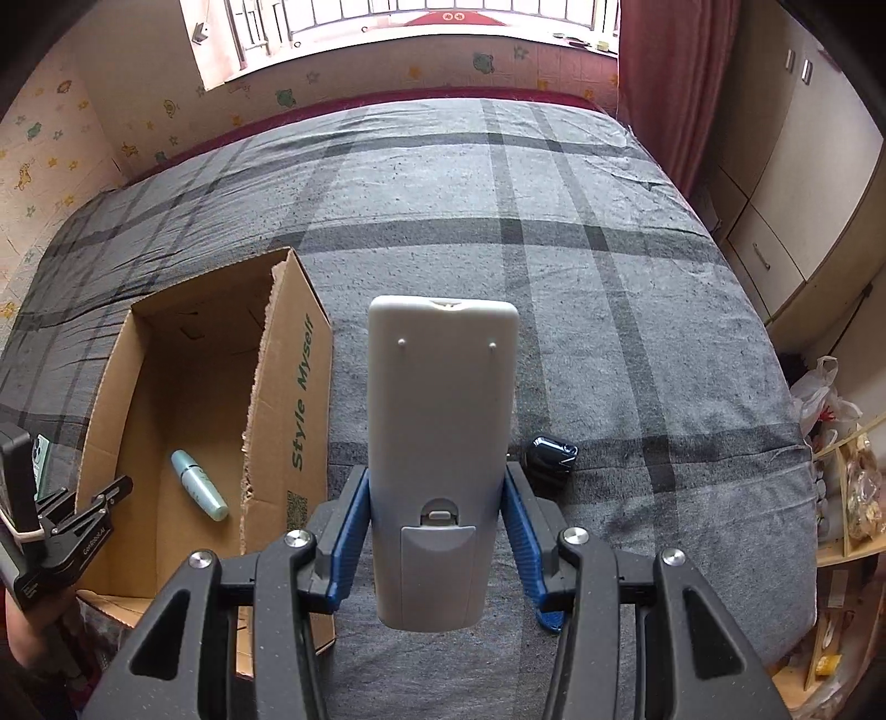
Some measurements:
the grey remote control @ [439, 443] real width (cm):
4.1
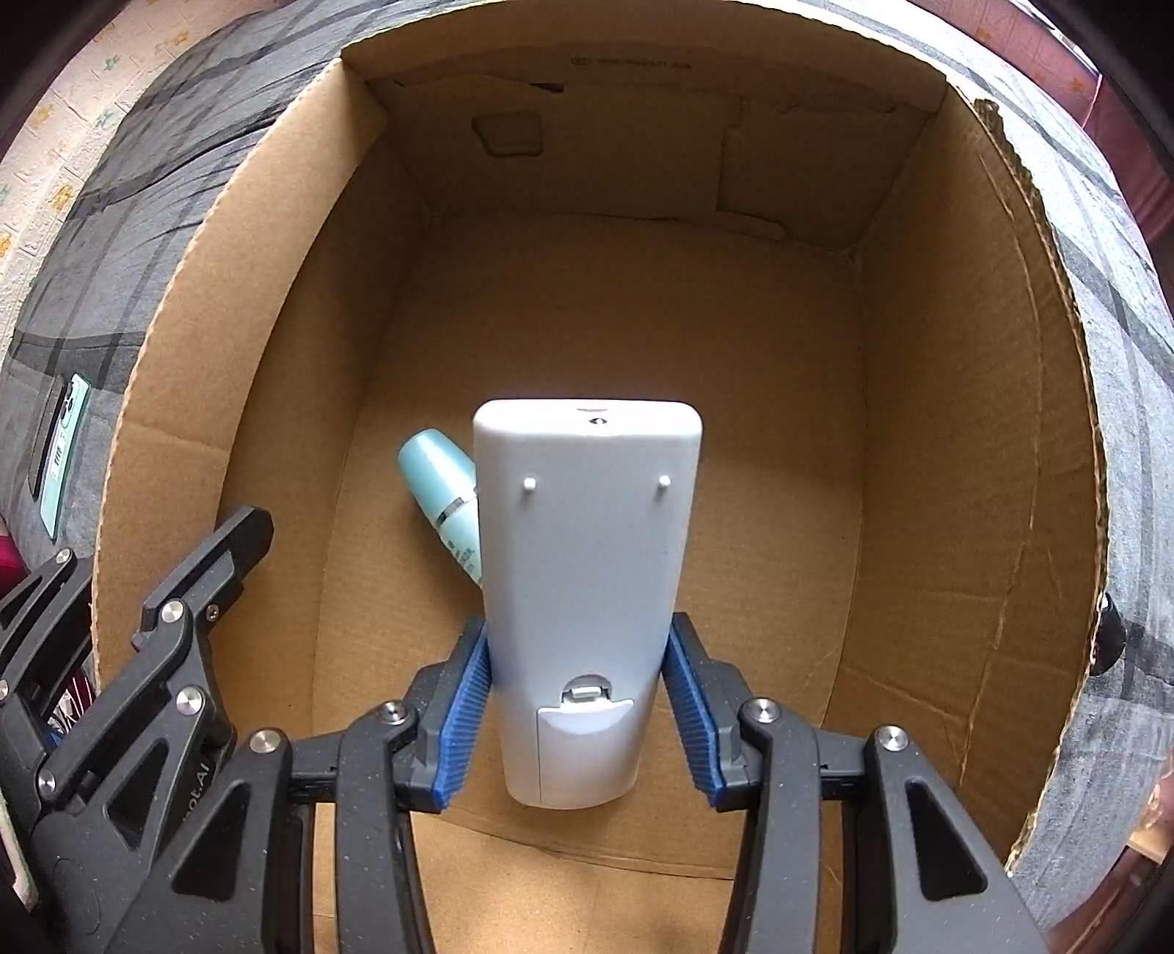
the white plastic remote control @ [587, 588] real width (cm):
4.3
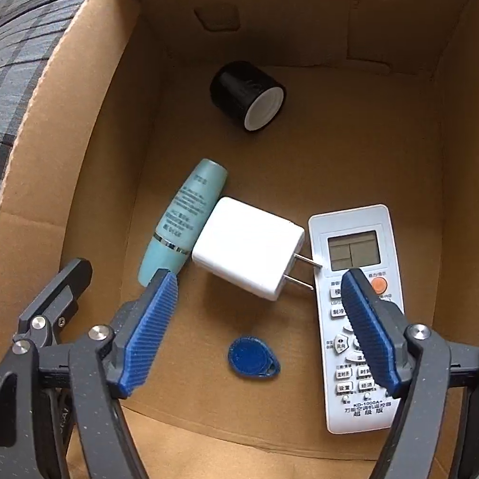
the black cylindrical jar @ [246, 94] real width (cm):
4.8
